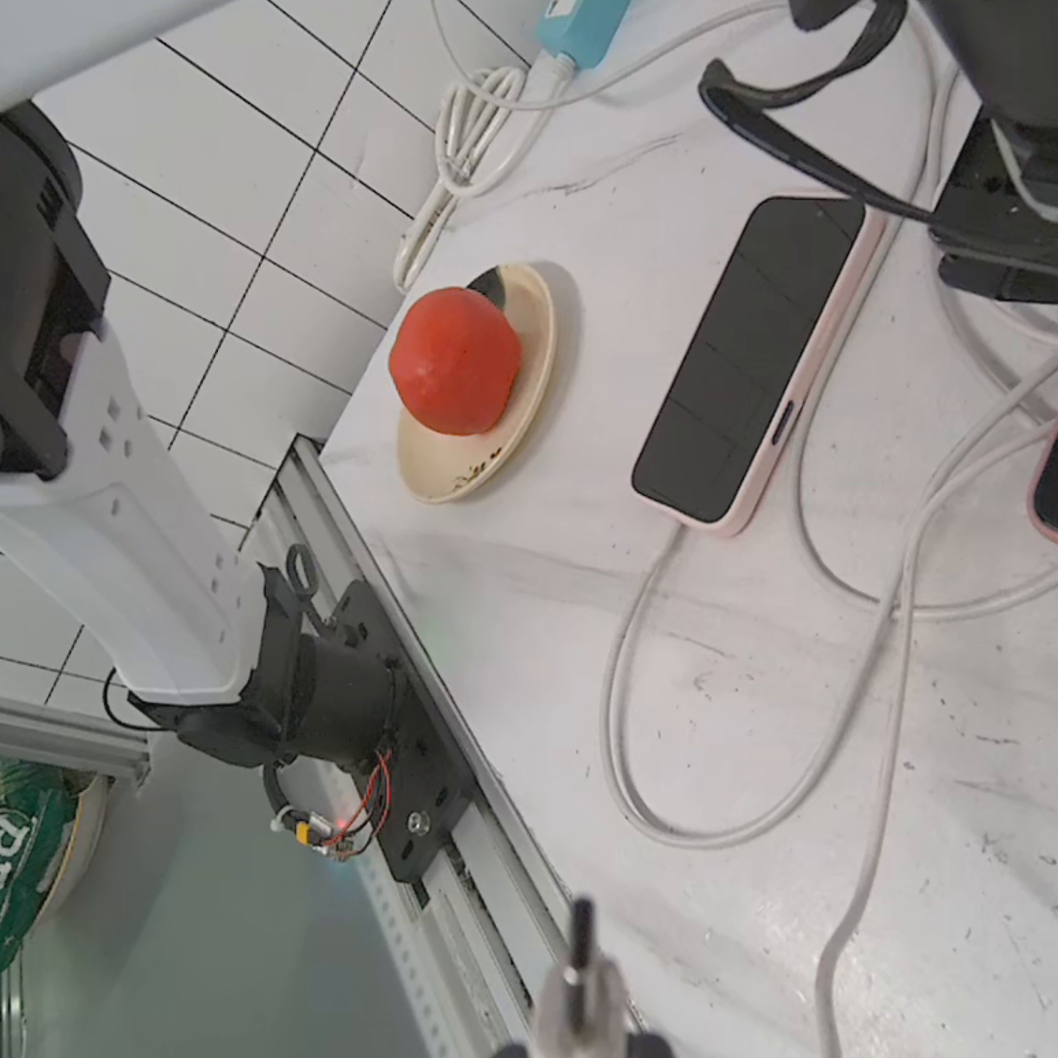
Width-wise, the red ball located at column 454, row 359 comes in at 7 centimeters.
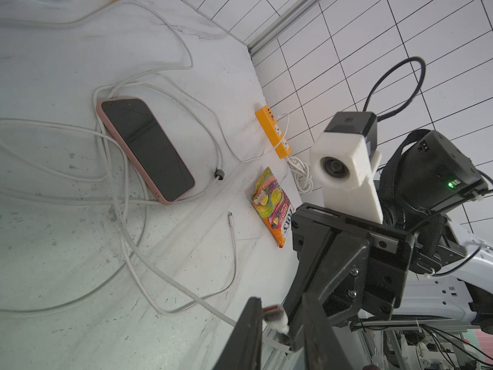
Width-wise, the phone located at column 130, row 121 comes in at 6 centimeters.
